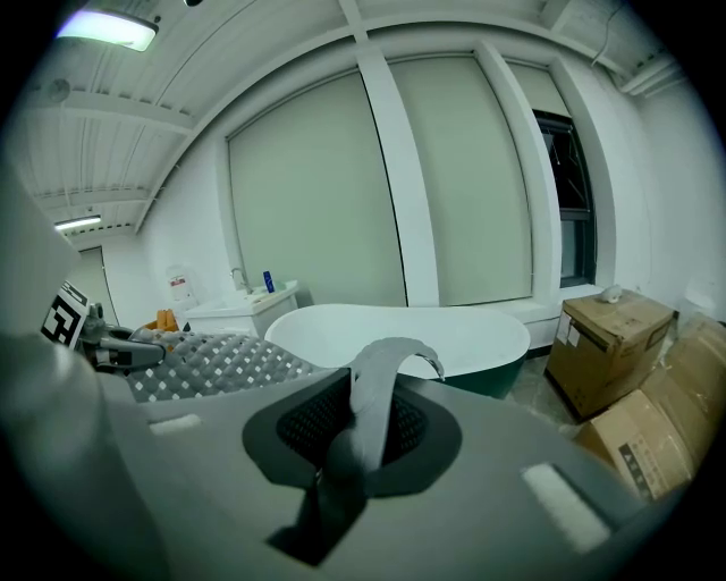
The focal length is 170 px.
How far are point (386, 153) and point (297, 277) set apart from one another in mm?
1075

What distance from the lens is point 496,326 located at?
71.7 centimetres

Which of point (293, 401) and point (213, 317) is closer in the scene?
point (293, 401)

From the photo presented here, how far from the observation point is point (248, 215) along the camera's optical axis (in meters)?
1.294

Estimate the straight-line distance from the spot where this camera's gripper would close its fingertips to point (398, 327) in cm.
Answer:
93.5

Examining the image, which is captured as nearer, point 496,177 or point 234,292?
point 496,177

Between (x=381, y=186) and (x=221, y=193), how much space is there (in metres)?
1.425

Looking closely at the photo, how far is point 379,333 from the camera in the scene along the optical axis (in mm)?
1018

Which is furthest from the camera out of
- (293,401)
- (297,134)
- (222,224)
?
(222,224)

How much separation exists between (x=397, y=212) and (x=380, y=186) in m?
0.273

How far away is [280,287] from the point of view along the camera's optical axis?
117.8 centimetres

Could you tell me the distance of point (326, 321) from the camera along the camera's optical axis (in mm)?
1025

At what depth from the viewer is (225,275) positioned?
1.318 metres

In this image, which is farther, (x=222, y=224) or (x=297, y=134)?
(x=222, y=224)

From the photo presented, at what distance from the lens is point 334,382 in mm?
86

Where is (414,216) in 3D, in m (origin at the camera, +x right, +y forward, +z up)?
(0.293, 0.901, 0.403)

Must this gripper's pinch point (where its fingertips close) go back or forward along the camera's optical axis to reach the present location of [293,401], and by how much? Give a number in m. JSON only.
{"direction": "back", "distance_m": 0.041}

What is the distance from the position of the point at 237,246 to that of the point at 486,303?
208.6 cm

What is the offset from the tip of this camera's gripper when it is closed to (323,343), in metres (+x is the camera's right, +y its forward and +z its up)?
(-0.218, 0.858, -0.271)

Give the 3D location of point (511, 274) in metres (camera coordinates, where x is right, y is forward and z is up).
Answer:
(0.979, 0.921, 0.091)

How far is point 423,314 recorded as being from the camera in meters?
0.952

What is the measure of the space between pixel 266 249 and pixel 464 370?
155.1cm

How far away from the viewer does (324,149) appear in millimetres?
1024

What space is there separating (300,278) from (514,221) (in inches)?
62.19

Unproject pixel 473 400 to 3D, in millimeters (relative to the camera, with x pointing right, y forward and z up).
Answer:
(50, 61, -51)

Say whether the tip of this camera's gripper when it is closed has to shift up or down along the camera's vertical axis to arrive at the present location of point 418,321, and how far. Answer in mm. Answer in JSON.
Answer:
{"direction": "down", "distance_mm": 144}

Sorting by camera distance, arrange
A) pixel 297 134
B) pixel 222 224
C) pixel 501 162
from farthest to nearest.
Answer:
pixel 222 224
pixel 297 134
pixel 501 162
